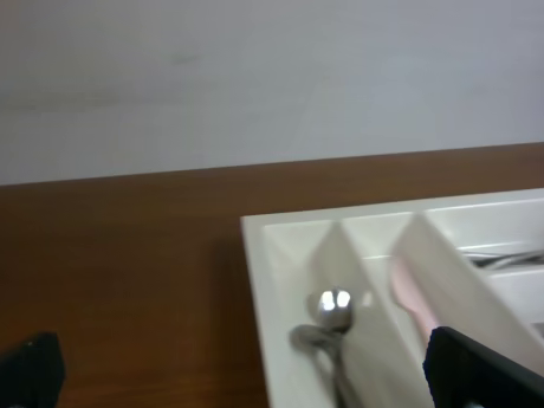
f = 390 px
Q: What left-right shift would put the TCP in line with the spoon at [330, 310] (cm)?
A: 6.8 centimetres right.
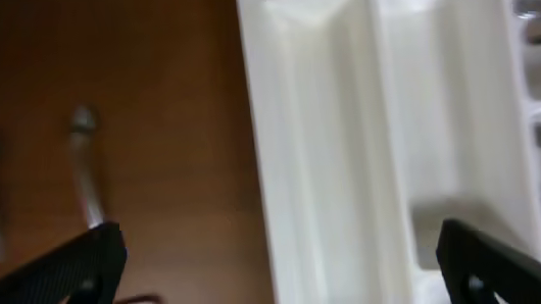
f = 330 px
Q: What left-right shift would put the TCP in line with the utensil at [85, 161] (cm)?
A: 18.7 centimetres left.
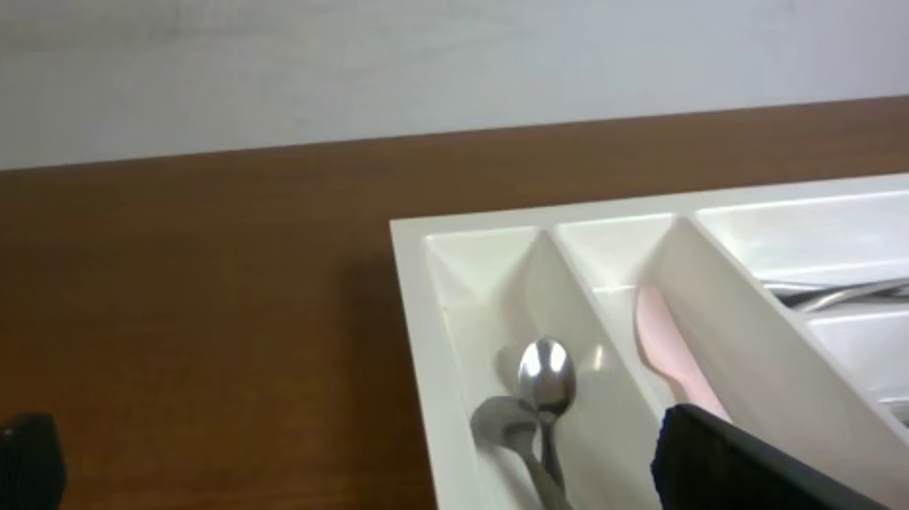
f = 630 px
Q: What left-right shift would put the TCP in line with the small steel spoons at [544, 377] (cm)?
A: 8.8 centimetres right.
